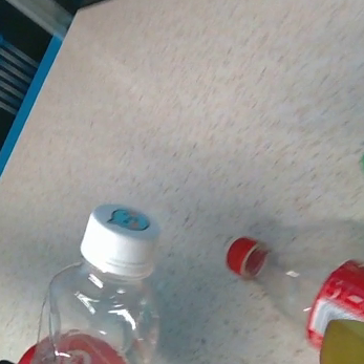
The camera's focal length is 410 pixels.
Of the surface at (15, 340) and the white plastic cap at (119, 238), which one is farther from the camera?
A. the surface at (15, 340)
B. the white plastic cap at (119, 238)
A
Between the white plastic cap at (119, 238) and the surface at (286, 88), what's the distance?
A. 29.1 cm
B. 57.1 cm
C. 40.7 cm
A
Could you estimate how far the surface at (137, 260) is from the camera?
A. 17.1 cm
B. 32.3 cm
A
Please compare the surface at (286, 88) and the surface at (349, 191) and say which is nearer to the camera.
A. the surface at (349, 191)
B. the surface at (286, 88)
A
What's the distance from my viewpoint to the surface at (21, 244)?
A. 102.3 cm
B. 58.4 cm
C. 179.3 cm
B
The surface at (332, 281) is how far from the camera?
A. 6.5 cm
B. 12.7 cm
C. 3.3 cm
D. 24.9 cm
D
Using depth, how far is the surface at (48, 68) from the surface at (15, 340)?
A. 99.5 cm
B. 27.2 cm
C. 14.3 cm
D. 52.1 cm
D
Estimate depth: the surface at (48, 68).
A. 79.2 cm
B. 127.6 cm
A
